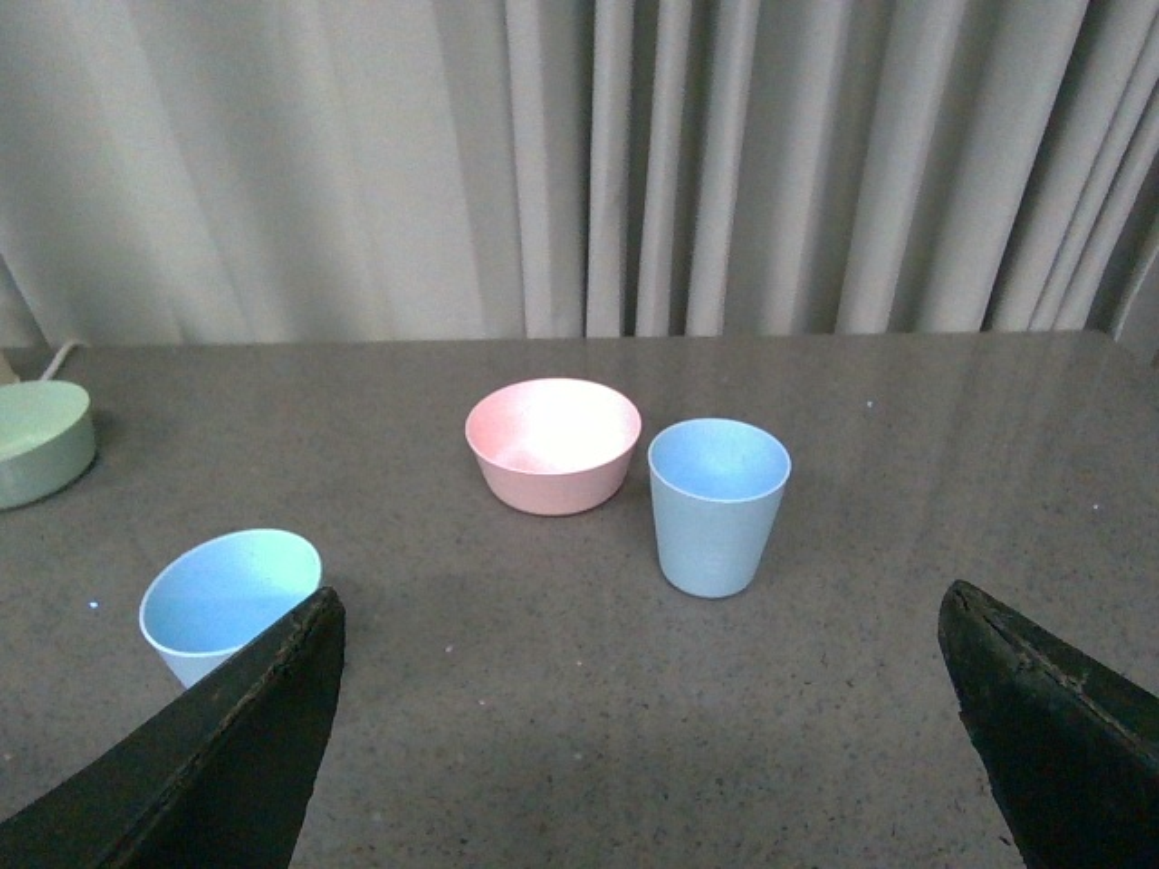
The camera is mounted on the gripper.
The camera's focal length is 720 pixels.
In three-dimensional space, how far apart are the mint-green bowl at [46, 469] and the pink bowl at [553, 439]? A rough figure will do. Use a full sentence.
The 3D distance between the mint-green bowl at [46, 469] and the pink bowl at [553, 439] comes to 14 in.

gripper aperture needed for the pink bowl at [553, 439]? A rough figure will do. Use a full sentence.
The estimated width of the pink bowl at [553, 439] is 4 in.

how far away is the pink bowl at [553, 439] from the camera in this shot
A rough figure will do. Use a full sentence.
The pink bowl at [553, 439] lies at roughly 22 in from the camera.

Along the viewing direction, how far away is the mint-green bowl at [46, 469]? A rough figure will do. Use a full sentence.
From the lens, the mint-green bowl at [46, 469] is about 20 in away.

